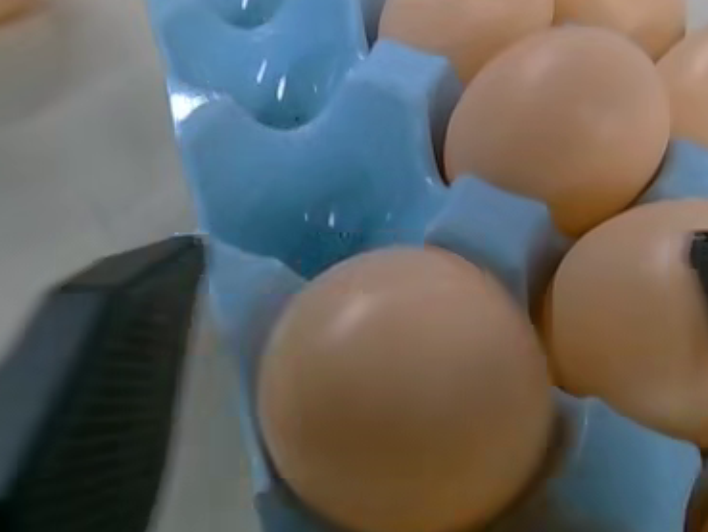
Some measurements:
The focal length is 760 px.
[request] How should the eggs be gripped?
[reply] Gently, so they don't crack
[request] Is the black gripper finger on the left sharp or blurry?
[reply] Blurry
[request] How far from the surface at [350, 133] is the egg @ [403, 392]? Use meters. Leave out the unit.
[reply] 0.073
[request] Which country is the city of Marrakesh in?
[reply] Morocco
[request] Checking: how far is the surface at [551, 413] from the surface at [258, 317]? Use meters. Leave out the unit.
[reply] 0.047
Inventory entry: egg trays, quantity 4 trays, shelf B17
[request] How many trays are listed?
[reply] 4 trays
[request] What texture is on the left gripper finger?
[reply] Fine parallel ridges
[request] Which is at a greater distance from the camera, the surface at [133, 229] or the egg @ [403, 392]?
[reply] surface at [133, 229]
